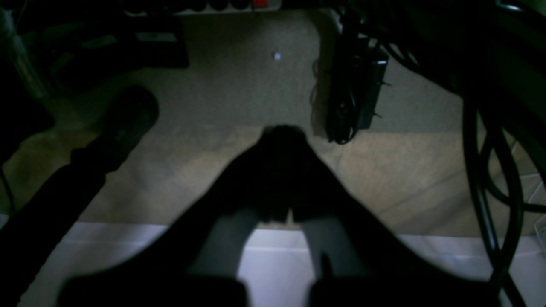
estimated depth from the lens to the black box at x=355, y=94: 58.0 centimetres.
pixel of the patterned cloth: Not in frame.
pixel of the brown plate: Not in the image.
